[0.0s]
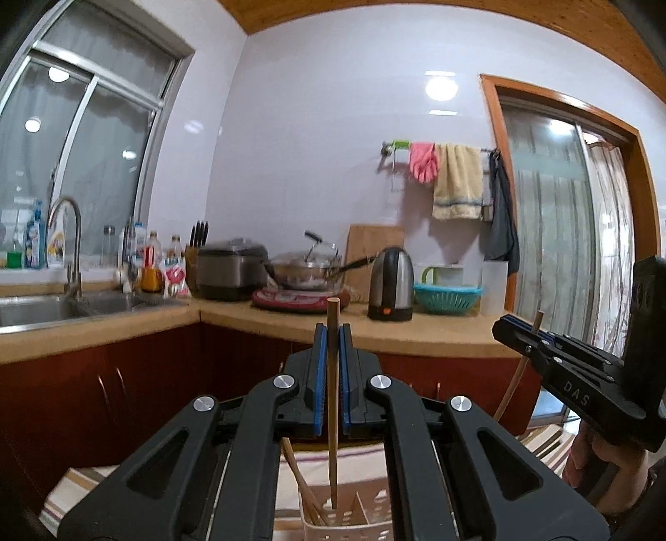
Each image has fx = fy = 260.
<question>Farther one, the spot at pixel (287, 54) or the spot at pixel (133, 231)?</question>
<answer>The spot at pixel (287, 54).</answer>
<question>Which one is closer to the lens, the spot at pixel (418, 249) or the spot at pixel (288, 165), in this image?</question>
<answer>The spot at pixel (418, 249).</answer>
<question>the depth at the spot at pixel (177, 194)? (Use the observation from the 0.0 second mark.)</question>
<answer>About 1.26 m.</answer>
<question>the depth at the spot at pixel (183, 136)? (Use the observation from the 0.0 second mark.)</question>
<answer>About 1.22 m.</answer>
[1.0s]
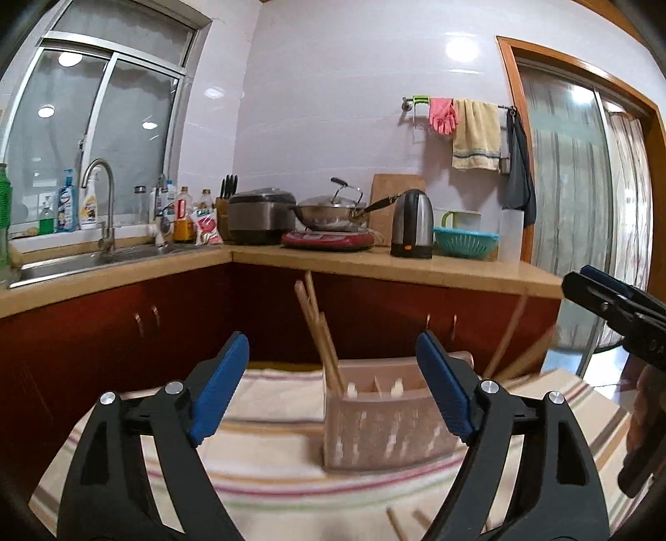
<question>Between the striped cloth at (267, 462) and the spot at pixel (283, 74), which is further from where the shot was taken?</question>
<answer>The spot at pixel (283, 74).</answer>
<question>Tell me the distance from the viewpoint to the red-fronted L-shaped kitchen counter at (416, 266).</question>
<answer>About 0.69 m.</answer>
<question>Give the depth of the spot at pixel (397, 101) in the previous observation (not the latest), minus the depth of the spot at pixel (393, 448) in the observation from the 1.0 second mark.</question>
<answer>0.91 m.</answer>
